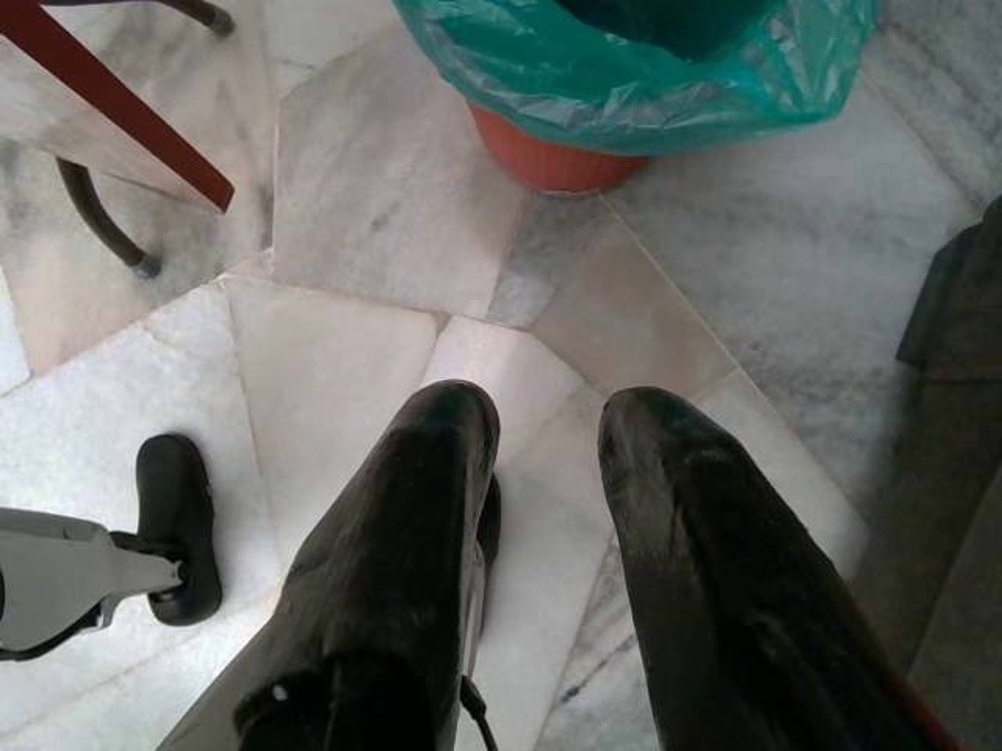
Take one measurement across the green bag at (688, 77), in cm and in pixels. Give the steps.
Actual size ≈ 23.8 cm
Opposite edges: (445, 77), (854, 77)
Size in the image = 854 − 445 = 409 px
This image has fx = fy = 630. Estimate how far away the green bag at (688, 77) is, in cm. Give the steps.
Distance from the camera = focal length × actual size ÷ size in the image = 630 × 23.8 ÷ 409 = 36.7 cm
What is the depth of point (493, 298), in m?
0.643
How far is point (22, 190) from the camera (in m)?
0.647
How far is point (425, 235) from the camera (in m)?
0.644
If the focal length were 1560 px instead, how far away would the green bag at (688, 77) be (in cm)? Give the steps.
Distance from the camera = focal length × actual size ÷ size in the image = 1560 × 23.8 ÷ 409 = 90.8 cm
